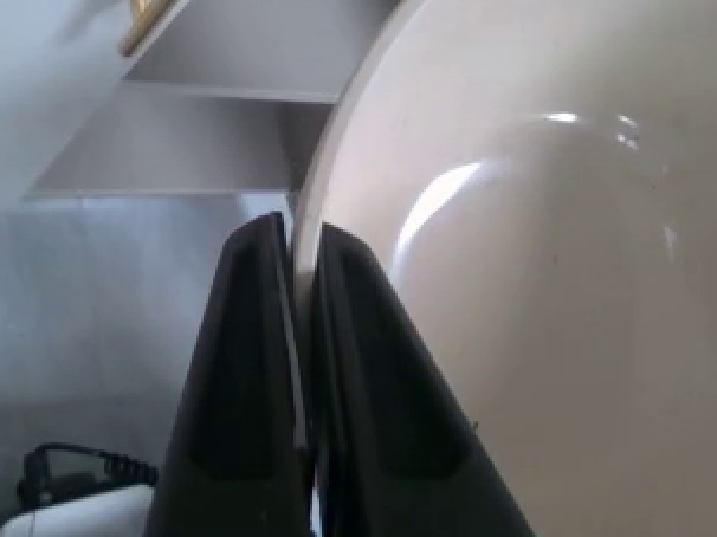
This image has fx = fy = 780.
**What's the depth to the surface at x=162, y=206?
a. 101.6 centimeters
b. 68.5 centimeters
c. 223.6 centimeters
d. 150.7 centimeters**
a

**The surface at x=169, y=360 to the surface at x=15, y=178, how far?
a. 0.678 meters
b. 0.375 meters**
b

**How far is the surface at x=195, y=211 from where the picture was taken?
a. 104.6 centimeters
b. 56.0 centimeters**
a

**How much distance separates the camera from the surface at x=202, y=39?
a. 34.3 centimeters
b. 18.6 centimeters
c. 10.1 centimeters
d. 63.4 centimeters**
d

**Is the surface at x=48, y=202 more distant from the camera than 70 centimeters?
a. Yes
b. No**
a

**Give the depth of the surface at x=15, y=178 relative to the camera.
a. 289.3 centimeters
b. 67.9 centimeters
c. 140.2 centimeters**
b

